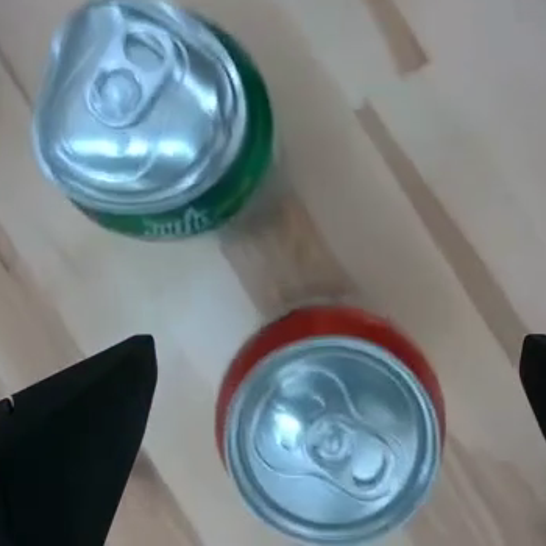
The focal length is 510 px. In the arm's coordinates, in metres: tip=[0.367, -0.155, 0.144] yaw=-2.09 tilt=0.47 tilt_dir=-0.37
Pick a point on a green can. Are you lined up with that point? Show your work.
Green can: at (150, 130)
Going straight down, the gripper lands at: (339, 356)
Error right in the picture ≈ -0.042 m
Error up in the picture ≈ 0.052 m
Picture right, in the arm's axes = (cos(yaw), sin(yaw)) = (cos(-2.09), sin(-2.09)) = (-0.496, -0.868)
Picture up, in the arm's axes = (-sin(yaw), cos(yaw)) = (0.868, -0.496)
Move = error right * picture right + error up * picture up = -0.042 * (-0.496, -0.868) + 0.052 * (0.868, -0.496) = (0.066, 0.011) m
New position = tip + move = (0.367, -0.155) + (0.066, 0.011) = (0.433, -0.144) m
Distance to move = sqrt(0.066^2 + 0.011^2) = 0.067 m
Lined up (within 0.02 m)? 0.067 >= 0.02, so no
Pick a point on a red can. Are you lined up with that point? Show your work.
Red can: at (326, 434)
Going straight down, the gripper lands at: (339, 356)
Error right in the picture ≈ -0.003 m
Error up in the picture ≈ -0.019 m
Picture right, in the arm's axes = (cos(yaw), sin(yaw)) = (cos(-2.09), sin(-2.09)) = (-0.496, -0.868)
Picture up, in the arm's axes = (-sin(yaw), cos(yaw)) = (0.868, -0.496)
Move = error right * picture right + error up * picture up = -0.003 * (-0.496, -0.868) + (-0.019) * (0.868, -0.496) = (-0.015, 0.012) m
New position = tip + move = (0.367, -0.155) + (-0.015, 0.012) = (0.352, -0.143) m
Distance to move = sqrt((-0.015)^2 + 0.012^2) = 0.019 m
Lined up (within 0.02 m)? 0.019 < 0.02, so yes
